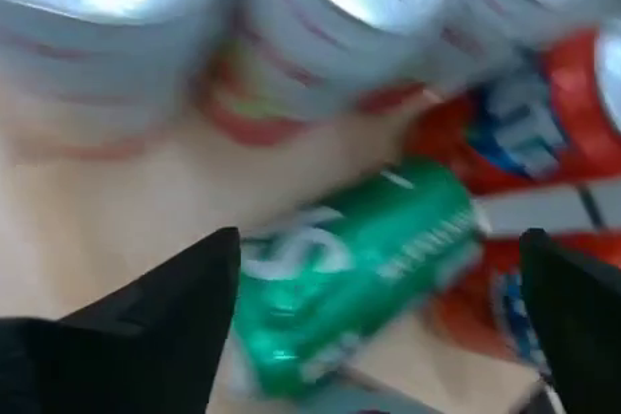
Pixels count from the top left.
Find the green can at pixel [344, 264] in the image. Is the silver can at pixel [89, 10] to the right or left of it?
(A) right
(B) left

B

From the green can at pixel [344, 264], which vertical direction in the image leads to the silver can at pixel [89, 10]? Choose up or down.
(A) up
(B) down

A

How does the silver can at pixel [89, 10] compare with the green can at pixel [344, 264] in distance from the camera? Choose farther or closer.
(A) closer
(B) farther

A

